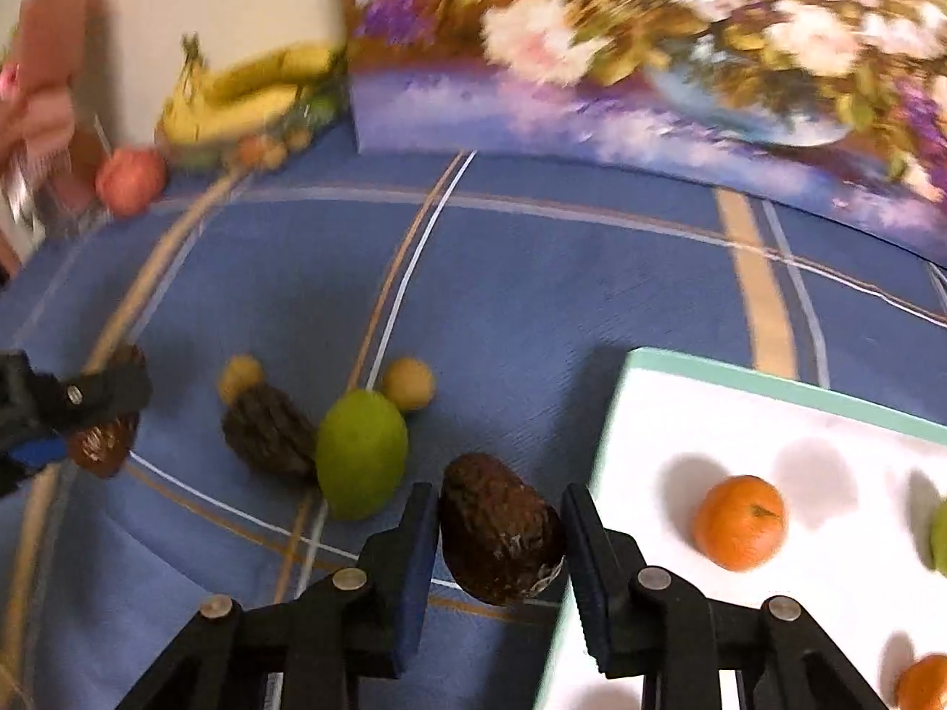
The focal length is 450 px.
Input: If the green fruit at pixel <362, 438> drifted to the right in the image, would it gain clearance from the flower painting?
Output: no
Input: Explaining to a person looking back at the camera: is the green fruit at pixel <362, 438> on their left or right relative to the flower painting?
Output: right
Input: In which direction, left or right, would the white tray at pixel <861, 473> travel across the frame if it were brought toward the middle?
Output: left
